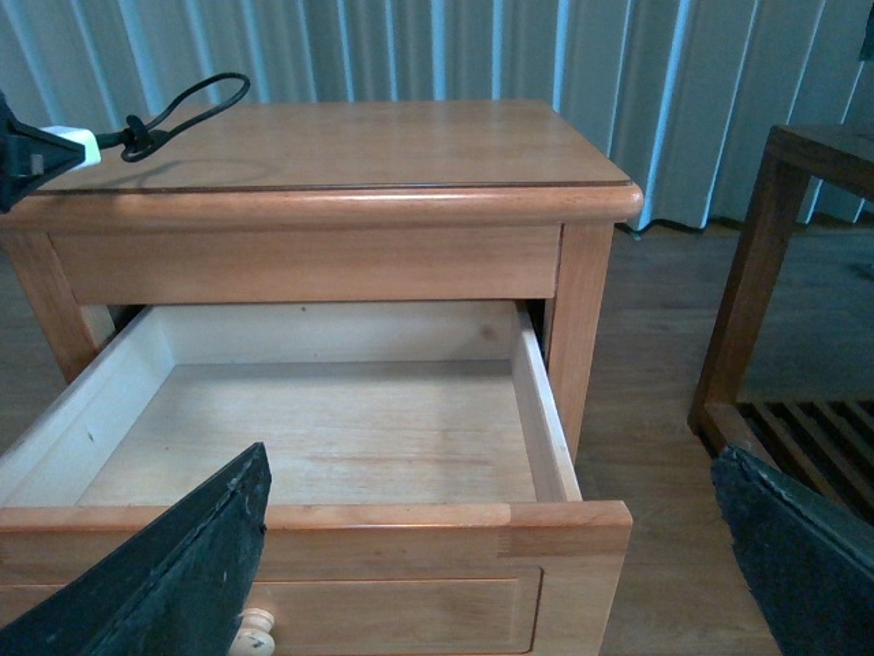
> Is the gripper currently to the right of the charger at (x=68, y=144), so that it must move left?
Yep
> Is the gripper currently to the right of the drawer at (x=329, y=425), so that it must move left?
Yep
> In the wrist image, what vertical offset does the charger at (x=68, y=144) have from the end effector's pointing axis? Use a full sentence.
Relative to where the jaws point in the wrist view, the charger at (x=68, y=144) is 0.3 inches up.
